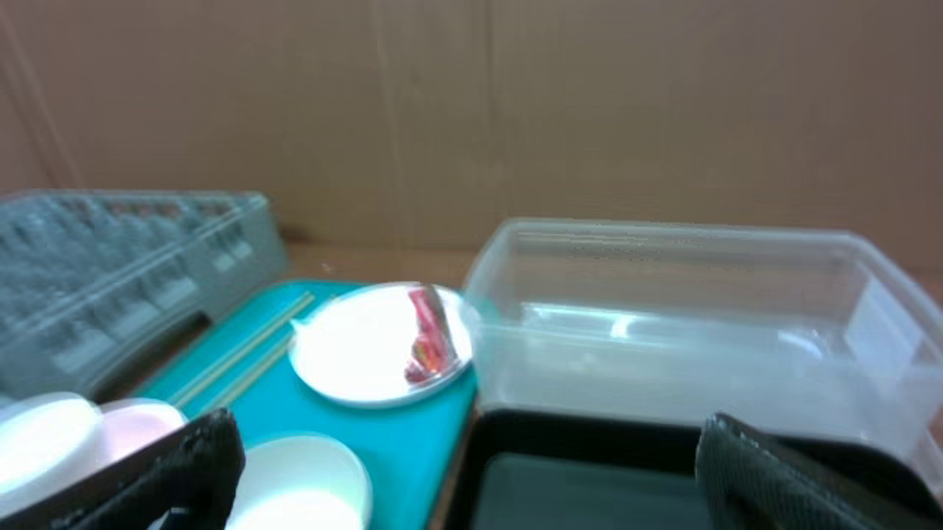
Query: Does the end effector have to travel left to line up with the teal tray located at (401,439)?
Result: Yes.
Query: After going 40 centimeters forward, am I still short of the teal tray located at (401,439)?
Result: No.
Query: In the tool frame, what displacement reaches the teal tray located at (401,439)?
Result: Left 5.4 centimeters, down 21.4 centimeters, forward 21.5 centimeters.
